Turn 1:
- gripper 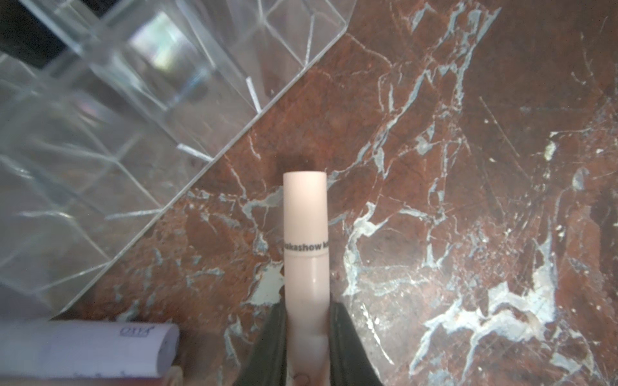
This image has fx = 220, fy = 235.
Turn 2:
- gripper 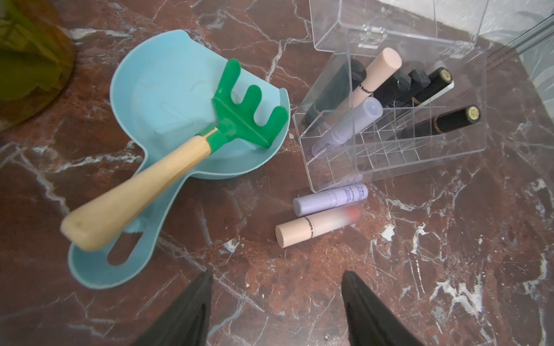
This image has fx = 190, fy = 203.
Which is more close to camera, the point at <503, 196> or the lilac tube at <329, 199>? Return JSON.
{"result": "lilac tube at <329, 199>"}

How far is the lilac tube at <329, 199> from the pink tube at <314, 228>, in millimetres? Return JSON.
{"result_mm": 32}

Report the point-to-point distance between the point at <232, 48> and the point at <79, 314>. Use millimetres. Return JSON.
{"result_mm": 253}

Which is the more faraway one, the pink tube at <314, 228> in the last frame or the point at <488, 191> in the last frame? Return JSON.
{"result": "point at <488, 191> in the last frame"}

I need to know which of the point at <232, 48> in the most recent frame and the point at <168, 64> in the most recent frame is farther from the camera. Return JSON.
{"result": "point at <232, 48> in the most recent frame"}

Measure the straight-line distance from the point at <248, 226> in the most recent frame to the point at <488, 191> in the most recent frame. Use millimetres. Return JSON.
{"result_mm": 376}

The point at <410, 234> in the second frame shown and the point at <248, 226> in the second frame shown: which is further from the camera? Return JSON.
{"result": "point at <410, 234> in the second frame shown"}

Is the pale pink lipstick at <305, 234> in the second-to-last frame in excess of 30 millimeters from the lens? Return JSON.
{"result": true}

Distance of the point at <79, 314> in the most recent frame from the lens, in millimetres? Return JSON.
{"result_mm": 126}

